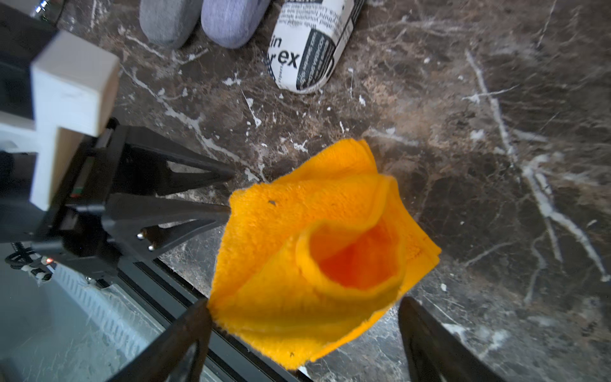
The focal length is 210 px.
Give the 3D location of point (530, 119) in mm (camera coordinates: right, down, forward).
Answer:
(162, -47, 153)

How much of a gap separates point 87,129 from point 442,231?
9.01 inches

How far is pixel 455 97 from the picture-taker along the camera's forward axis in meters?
0.168

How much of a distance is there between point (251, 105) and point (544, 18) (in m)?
0.239

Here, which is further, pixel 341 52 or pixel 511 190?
pixel 341 52

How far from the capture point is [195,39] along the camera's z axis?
25.2 cm

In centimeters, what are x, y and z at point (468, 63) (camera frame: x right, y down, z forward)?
(12.7, -9.1, 16.5)

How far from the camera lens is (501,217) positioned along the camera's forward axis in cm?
15.8

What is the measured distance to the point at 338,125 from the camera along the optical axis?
7.74 inches

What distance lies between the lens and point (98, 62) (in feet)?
0.315

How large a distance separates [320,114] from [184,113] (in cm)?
17.0

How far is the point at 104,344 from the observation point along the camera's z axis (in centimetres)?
29.4

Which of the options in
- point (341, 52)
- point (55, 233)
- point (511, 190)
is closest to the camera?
point (55, 233)

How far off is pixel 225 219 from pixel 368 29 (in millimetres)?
198

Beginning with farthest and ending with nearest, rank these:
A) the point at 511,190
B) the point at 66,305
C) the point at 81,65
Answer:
1. the point at 66,305
2. the point at 511,190
3. the point at 81,65

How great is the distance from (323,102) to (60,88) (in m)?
0.168

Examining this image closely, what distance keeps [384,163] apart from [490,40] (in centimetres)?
11.3

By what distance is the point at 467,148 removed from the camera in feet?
0.541

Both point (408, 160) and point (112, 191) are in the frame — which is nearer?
point (112, 191)

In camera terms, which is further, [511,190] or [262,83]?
[262,83]

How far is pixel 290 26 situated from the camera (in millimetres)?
175

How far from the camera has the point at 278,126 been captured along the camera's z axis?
0.216m

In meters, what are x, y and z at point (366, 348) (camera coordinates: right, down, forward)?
(0.054, 0.130, 0.187)
